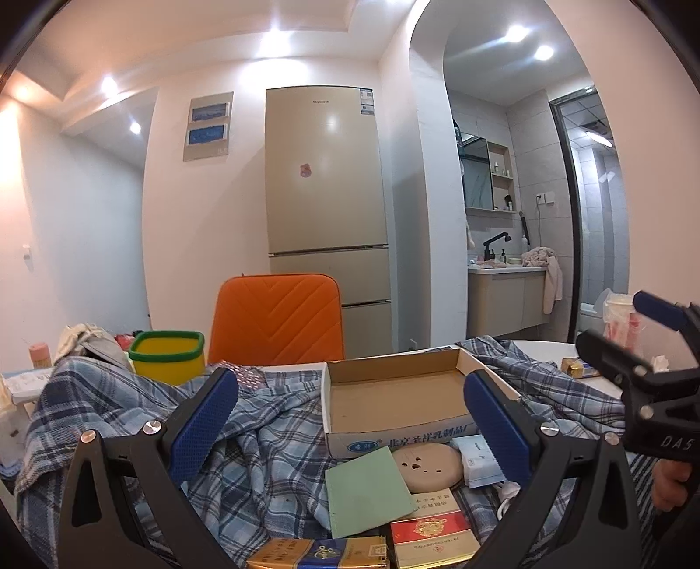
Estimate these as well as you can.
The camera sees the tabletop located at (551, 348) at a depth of 47.6 centimeters.
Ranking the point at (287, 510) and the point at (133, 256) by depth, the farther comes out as the point at (133, 256).
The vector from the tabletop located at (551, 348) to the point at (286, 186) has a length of 109.5 centimeters.
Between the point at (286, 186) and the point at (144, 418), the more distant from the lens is the point at (286, 186).
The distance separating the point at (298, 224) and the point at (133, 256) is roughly 281.7 centimeters.
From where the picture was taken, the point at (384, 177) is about 167.3 centimeters away.
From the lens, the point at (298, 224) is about 109.0 centimeters away.
